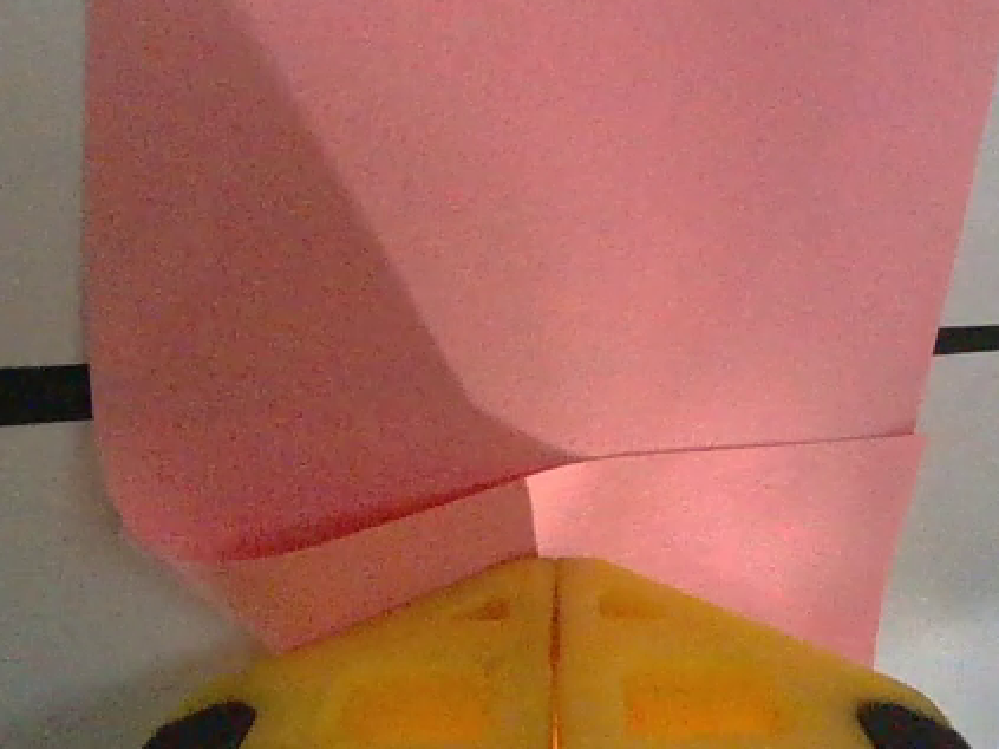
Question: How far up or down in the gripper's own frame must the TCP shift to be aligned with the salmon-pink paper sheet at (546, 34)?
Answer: up: 54 mm

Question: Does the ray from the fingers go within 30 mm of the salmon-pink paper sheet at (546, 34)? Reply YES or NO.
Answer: NO

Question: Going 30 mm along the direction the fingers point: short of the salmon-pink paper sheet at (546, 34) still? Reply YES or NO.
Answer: NO

